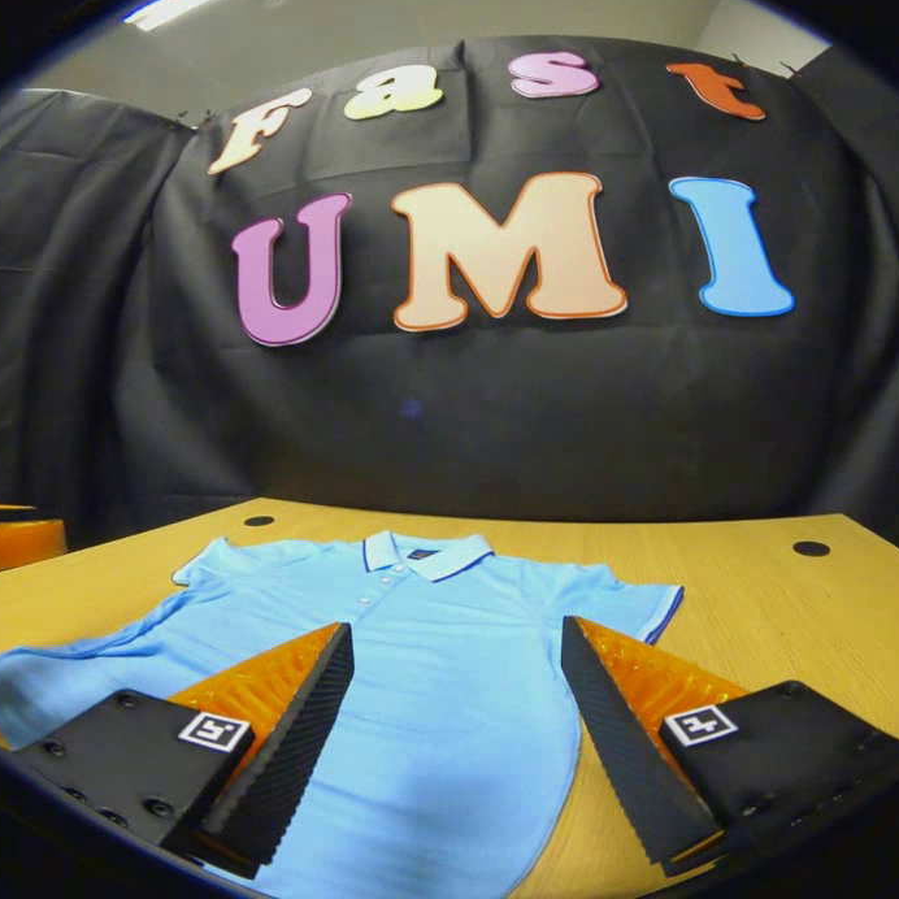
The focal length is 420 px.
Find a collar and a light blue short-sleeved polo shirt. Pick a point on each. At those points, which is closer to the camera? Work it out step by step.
Collar: at (386, 546), depth ≈ 52.5 cm
Light blue short-sleeved polo shirt: at (461, 751), depth ≈ 18.8 cm
Compare the depths: 18.8 < 52.5
Closer to the camera: light blue short-sleeved polo shirt
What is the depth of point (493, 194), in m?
0.589
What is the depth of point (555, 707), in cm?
22.2
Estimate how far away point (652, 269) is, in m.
0.543
